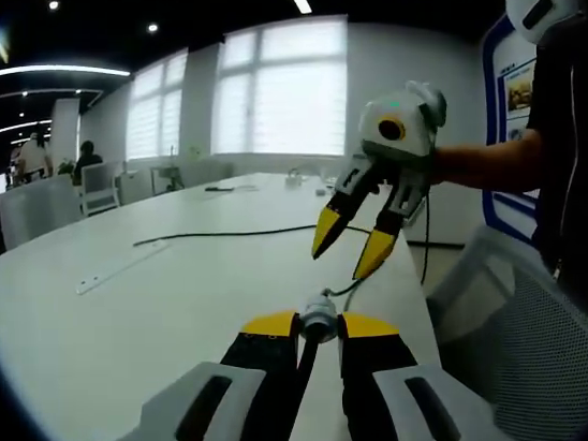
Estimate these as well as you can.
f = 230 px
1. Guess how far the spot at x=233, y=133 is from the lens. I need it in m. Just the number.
2.687
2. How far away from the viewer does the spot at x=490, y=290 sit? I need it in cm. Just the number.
21.0
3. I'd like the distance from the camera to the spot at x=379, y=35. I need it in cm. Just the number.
173.6
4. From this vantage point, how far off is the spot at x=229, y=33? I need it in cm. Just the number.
229.5
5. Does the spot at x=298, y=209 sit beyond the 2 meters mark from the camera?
no
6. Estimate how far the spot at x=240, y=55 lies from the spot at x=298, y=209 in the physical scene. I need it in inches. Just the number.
105.0
